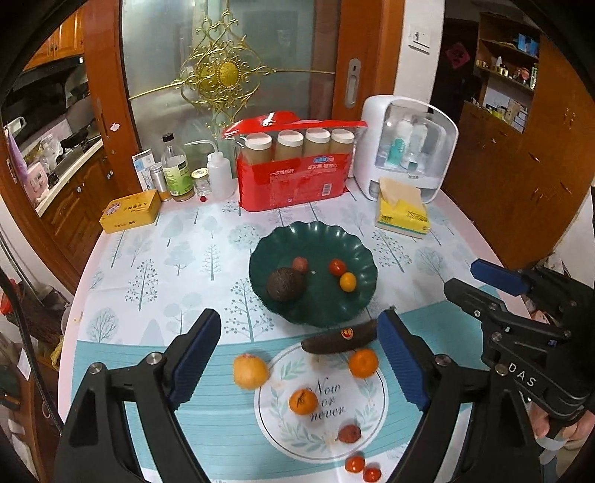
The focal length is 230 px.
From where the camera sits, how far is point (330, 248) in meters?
0.473

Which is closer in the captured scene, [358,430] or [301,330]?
[358,430]

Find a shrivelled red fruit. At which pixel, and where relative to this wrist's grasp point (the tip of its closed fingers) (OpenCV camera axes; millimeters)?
[349,434], offset (72, 211, 99)

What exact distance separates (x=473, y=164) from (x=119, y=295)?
245.3 cm

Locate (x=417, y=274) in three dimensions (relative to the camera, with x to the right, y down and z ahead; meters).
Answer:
(0.261, 0.049, 0.442)

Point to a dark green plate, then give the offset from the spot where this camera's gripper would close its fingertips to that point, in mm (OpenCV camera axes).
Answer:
(356, 242), offset (127, -55, 336)

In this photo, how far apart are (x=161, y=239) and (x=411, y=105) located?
744 millimetres

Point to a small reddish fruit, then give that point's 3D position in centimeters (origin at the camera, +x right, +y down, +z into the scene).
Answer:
(299, 263), at (0.6, 2.2, 41.0)

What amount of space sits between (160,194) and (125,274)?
10.60 inches

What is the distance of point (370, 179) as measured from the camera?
1.791 feet

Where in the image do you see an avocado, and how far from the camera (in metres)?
[285, 284], 0.354 metres

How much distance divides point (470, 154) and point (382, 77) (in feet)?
5.655

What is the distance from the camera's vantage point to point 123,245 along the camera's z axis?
46.8cm

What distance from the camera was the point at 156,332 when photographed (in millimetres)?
336

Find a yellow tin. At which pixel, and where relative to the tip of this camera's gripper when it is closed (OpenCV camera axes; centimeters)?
(130,209), offset (-44.6, -14.8, 36.0)

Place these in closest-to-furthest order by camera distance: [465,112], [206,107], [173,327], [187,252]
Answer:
[173,327]
[187,252]
[206,107]
[465,112]

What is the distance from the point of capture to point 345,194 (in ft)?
2.042

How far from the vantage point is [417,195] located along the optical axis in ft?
1.710

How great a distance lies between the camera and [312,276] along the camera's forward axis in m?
0.426

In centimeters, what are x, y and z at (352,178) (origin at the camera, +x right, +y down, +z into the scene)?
(17.8, -23.2, 68.4)

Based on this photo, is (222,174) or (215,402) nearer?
(215,402)

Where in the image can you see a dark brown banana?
(334, 340)

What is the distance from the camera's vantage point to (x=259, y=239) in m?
0.493
